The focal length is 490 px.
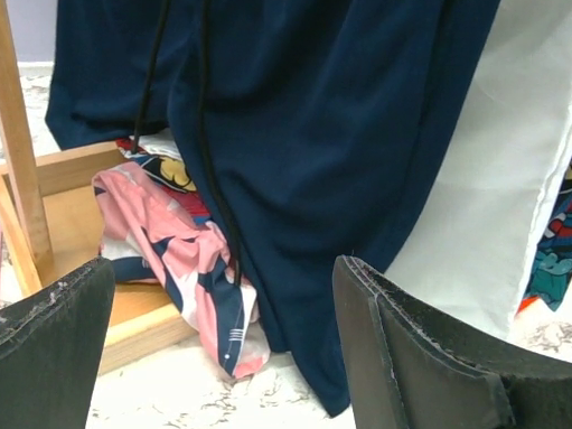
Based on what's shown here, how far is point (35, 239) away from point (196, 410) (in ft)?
0.667

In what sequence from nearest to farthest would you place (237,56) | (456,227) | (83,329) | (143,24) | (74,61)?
(83,329), (237,56), (456,227), (143,24), (74,61)

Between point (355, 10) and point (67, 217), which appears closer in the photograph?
point (355, 10)

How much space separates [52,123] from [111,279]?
1.763 ft

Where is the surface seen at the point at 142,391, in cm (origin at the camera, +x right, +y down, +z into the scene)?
(-12.6, 15.6, 42.0)

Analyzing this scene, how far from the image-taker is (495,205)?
0.391 meters

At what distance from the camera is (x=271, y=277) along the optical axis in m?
0.421

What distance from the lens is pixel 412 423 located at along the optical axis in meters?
0.084

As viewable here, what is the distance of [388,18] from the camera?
0.285 metres

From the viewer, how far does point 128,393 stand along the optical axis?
16.37 inches

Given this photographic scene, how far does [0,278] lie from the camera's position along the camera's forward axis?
0.453 m

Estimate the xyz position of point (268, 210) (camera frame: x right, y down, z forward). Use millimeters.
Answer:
(-16, -4, 412)

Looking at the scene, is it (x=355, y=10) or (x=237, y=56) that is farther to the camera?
(x=237, y=56)

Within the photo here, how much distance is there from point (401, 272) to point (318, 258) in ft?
0.270

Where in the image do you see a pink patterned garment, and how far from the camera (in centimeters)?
[178,240], 42.8 centimeters

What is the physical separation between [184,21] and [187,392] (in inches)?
13.07

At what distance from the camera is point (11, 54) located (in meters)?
0.287

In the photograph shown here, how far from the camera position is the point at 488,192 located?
1.281 ft
